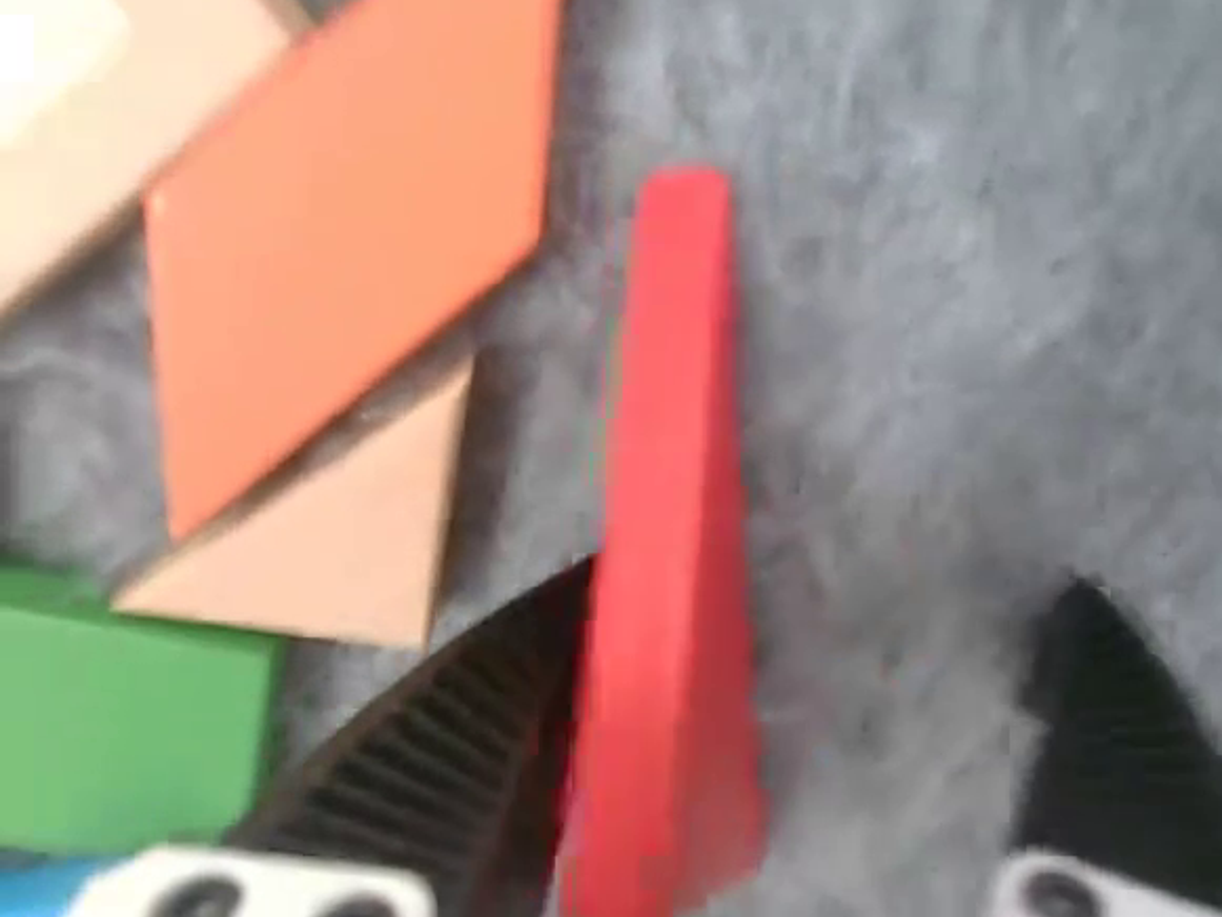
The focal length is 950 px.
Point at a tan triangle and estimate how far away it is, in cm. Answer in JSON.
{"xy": [335, 526], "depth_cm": 10.1}
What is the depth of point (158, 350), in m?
0.09
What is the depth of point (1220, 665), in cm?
12.8
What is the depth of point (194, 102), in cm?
8.2
